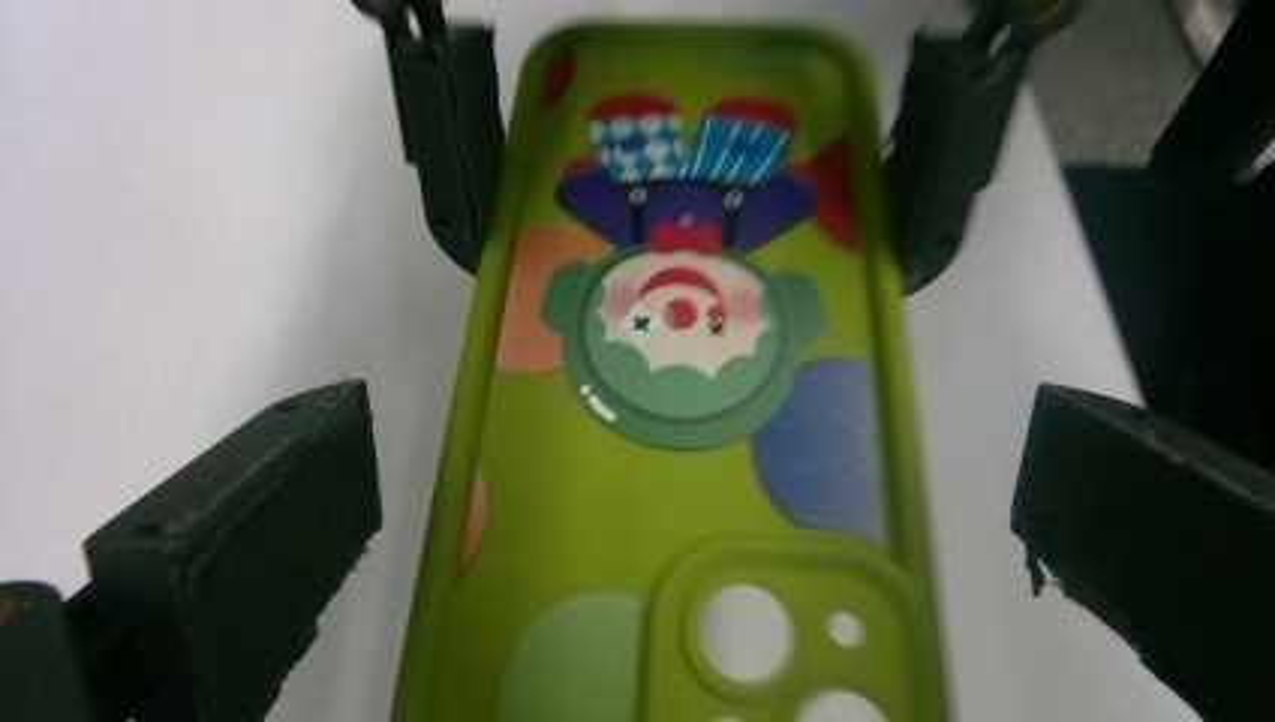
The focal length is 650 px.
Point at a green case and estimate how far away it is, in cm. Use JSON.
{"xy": [675, 564], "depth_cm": 8.9}
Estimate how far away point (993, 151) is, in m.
0.087
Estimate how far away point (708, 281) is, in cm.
10.7
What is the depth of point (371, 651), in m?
0.173
